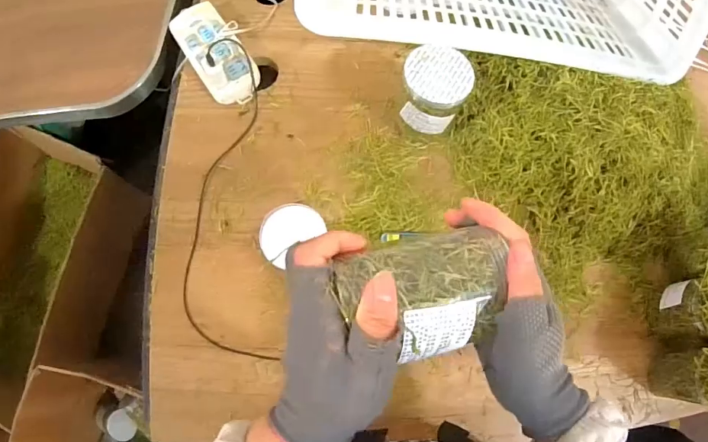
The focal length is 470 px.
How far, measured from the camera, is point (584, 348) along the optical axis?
1.880ft

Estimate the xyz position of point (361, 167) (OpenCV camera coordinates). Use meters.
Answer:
(0.010, -0.070, 0.615)

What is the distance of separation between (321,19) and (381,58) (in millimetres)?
149

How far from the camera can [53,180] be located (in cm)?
123.3

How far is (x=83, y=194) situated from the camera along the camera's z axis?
1221 millimetres

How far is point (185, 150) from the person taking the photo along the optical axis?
614 mm

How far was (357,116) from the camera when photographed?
2.080 feet

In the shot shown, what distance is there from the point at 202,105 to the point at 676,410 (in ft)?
2.776

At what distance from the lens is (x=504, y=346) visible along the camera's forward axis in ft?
0.974

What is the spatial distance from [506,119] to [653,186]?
0.239 m

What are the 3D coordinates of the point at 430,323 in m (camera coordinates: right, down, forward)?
(0.048, 0.064, 0.286)

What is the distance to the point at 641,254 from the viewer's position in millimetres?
607

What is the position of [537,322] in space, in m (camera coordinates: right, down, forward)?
(0.116, 0.064, 0.278)

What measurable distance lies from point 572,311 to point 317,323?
0.458 m

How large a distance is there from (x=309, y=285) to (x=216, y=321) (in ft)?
1.082

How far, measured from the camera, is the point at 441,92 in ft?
1.734

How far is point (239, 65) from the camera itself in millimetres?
618
